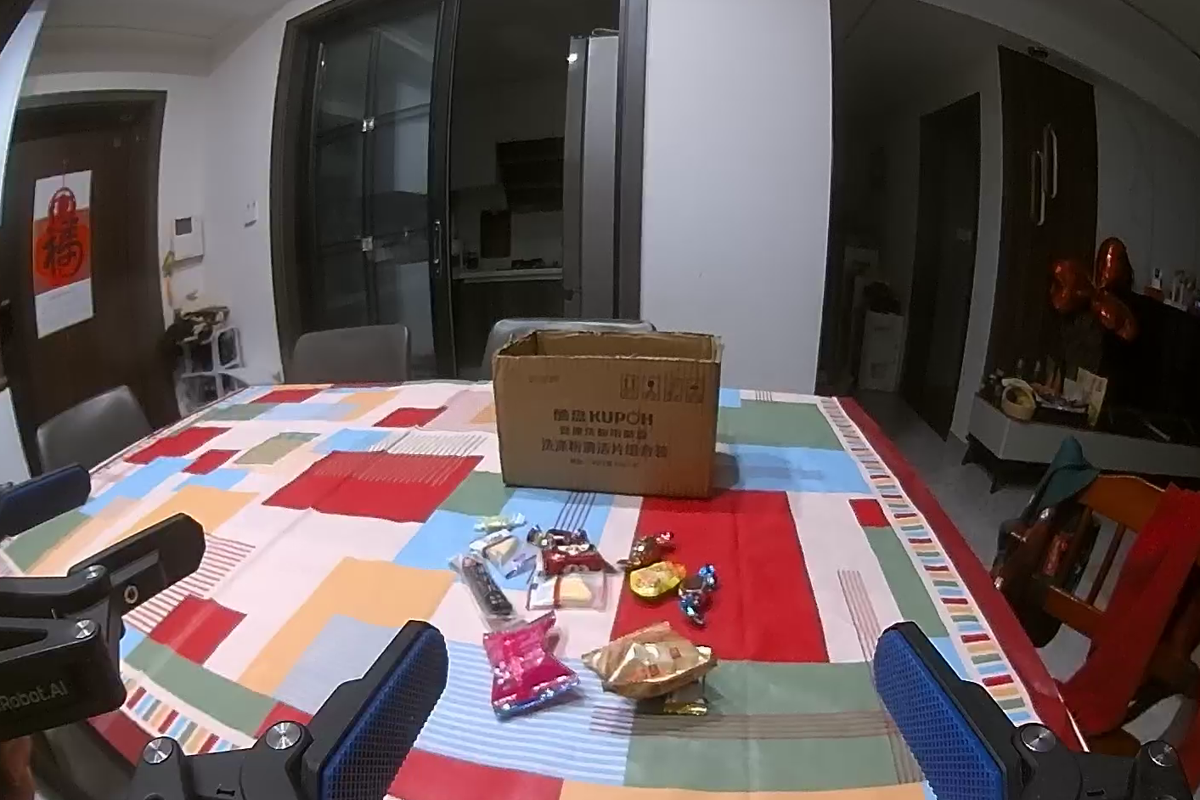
Which object has the smaller footprint in reality, the gold biscuit packet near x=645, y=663 or the box near x=594, y=410?
Answer: the gold biscuit packet
which direction in depth does the gold biscuit packet travel to get to the box near x=594, y=410: farther from the camera or closer to it?
Answer: farther
Vertically in the image, from the box near x=594, y=410 to the gold biscuit packet: up or down?
Answer: down
